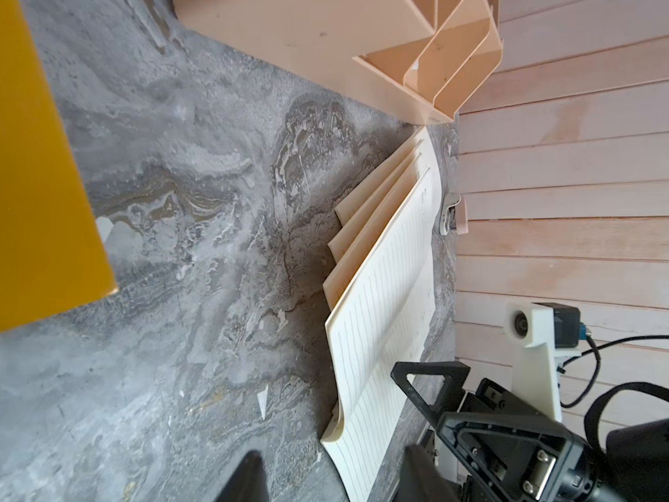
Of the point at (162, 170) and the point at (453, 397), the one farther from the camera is the point at (453, 397).
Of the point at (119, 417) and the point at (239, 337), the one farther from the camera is the point at (239, 337).
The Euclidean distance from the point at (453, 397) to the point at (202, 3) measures 34.1 cm.
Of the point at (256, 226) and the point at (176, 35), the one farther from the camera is the point at (256, 226).
